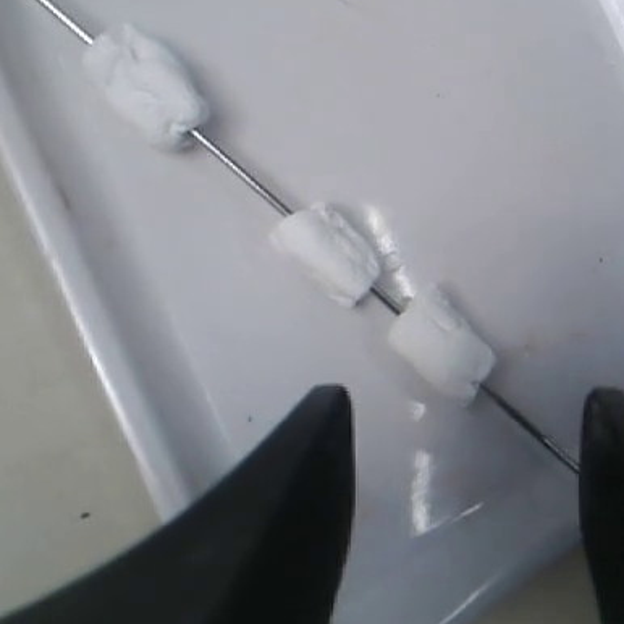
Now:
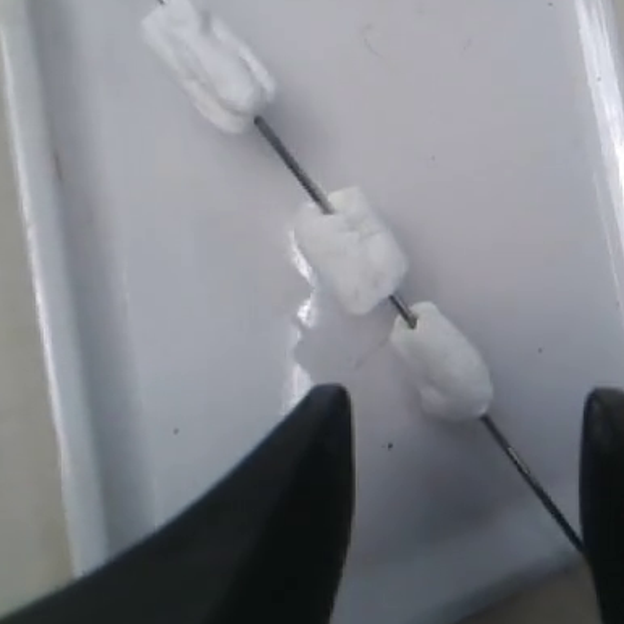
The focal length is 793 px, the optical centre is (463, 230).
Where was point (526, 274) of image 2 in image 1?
[565, 186]
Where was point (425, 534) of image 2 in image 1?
[523, 464]
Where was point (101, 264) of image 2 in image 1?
[132, 279]
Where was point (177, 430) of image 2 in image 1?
[248, 418]
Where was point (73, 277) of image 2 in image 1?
[107, 297]
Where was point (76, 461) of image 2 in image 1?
[156, 467]
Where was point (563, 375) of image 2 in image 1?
out of view
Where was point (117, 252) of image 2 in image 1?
[145, 264]
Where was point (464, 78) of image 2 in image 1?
[451, 5]
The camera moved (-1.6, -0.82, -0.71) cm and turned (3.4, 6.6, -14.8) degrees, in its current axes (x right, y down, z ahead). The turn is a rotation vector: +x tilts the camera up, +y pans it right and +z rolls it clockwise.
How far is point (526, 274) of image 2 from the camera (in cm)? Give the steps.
Match in image 1: (565, 186)
Lens distortion: small
Without the rotation = (565, 186) rotated by (-3.4, -6.6, 14.8) degrees = (476, 248)
Disparity in x = 476 - 526 = -50 px
Pixels from centre = 476 - 463 = 13 px
Depth = (focal length * move right - pixels from centre * move ahead) / disparity = (793 * (-1.6) - 13 * (-0.71)) / (-50) = (-1268.8 - (-9.23)) / (-50) = -1259.57 / (-50) = 25.2 cm
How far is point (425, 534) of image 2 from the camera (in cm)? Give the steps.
Match in image 1: (523, 464)
Lens distortion: small
Without the rotation = (523, 464) rotated by (-3.4, -6.6, 14.8) degrees = (364, 512)
Disparity in x = 364 - 425 = -61 px
Pixels from centre = 364 - 463 = -99 px
Depth = (focal length * move right - pixels from centre * move ahead) / disparity = (793 * (-1.6) - (-99) * (-0.71)) / (-61) = (-1268.8 - 70.29) / (-61) = -1339.09 / (-61) = 22.0 cm
